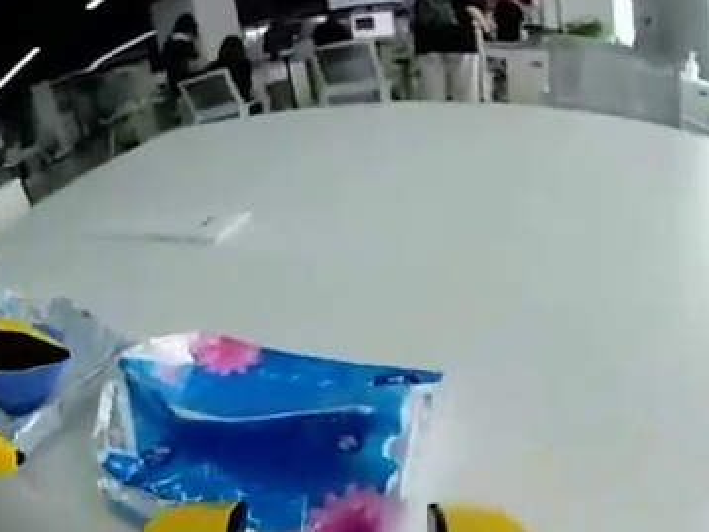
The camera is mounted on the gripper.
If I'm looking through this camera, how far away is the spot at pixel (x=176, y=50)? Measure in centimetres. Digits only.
284.2

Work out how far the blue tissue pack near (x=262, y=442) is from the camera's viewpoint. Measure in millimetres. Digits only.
138

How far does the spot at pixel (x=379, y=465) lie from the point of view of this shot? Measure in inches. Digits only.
5.1

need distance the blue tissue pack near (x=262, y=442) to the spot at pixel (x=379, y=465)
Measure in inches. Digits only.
1.7

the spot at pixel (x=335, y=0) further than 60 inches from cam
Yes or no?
Yes

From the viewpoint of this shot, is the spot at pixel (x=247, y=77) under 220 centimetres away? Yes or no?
No

